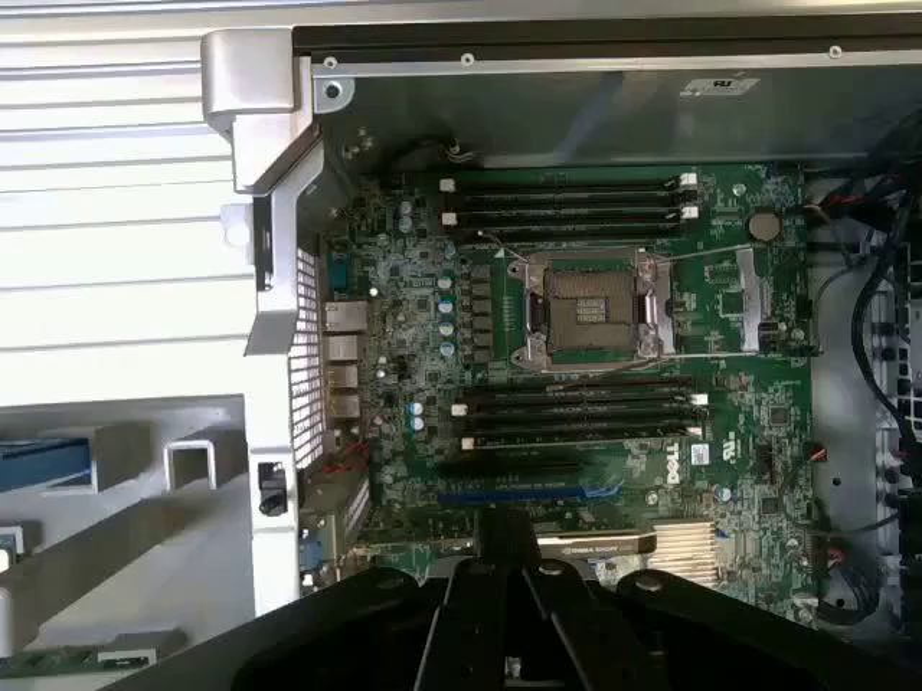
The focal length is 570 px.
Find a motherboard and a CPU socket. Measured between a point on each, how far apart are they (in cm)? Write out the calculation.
Motherboard: pixel (574, 346), depth ≈ 35.8 cm
CPU socket: pixel (597, 317), depth ≈ 35.9 cm
Difference across the image ≈ 2.3 cm
Depth difference = 35.9 - 35.8 = 0.1 cm
Distance = √(difference across the image² + depth difference²) = √(2.3² + 0.1²) = 2.3 cm
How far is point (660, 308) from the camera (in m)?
0.35
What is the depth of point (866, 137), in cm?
32.0
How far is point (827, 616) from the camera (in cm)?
36.9
